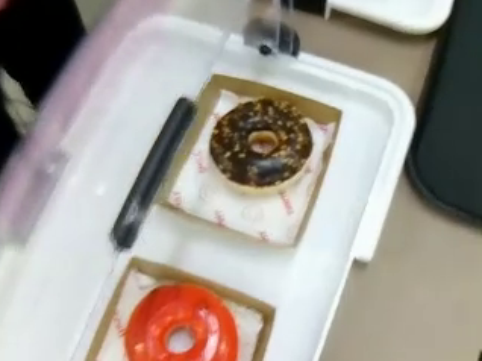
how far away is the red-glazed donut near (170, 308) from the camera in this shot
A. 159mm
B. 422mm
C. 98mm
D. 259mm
B. 422mm
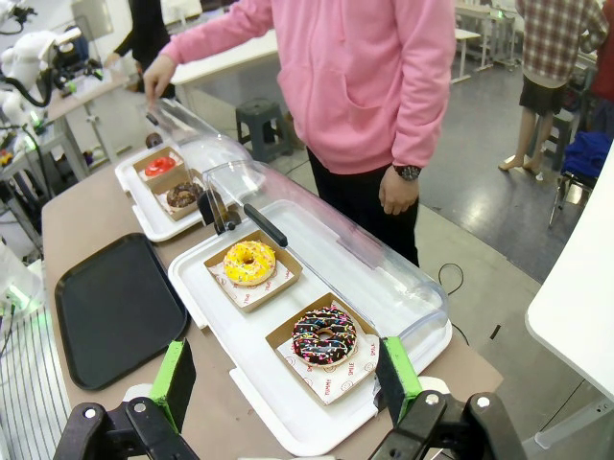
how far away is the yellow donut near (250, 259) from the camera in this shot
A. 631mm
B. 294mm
A. 631mm
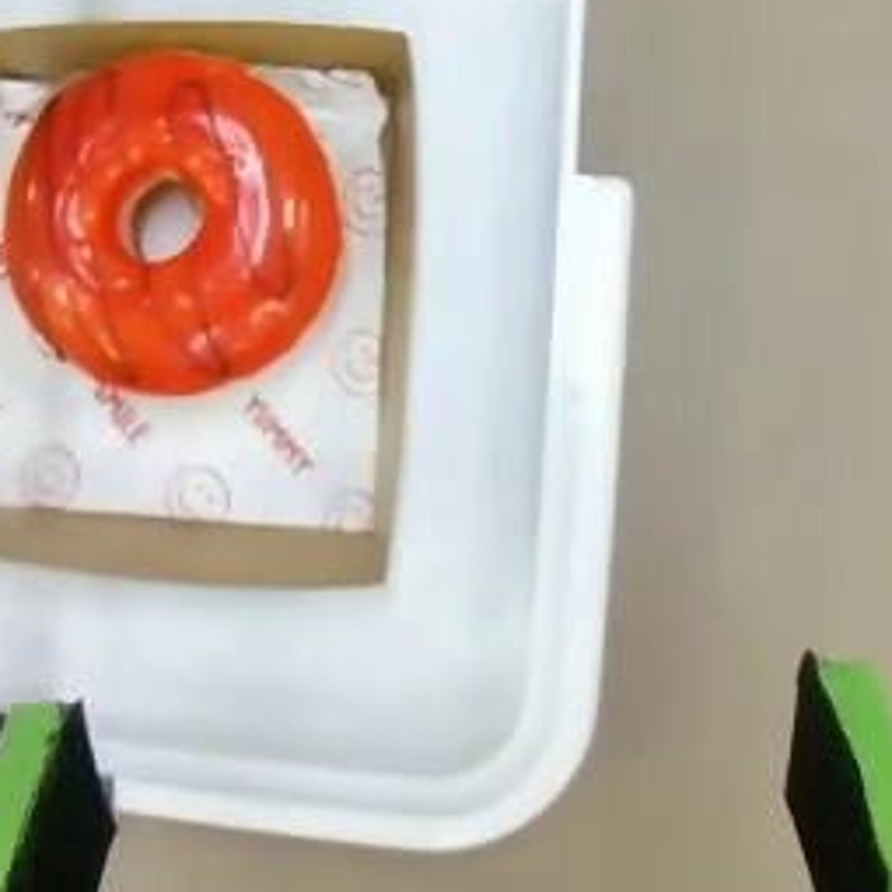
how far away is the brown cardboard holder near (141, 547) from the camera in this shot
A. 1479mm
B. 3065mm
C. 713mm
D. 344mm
D. 344mm
